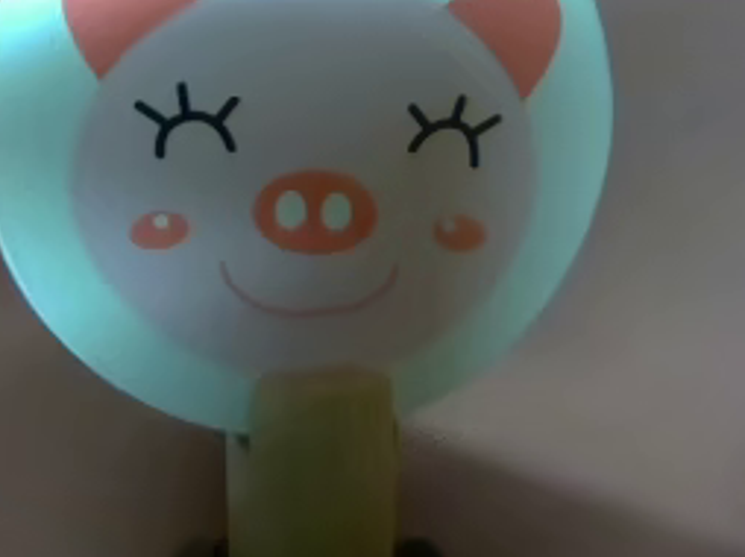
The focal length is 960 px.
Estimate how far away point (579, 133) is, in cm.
8.4
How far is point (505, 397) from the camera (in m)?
0.169
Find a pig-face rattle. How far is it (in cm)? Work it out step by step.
Location: (303, 171)
Edges: (82, 154), (529, 183)
Apparent span = √((529 - 82)² + (183 - 154)²) = 448 px
Real span ≈ 3.9 cm
Distance = focal length × real span / apparent span = 960 × 3.9 / 448 = 8.4 cm
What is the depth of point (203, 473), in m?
0.177
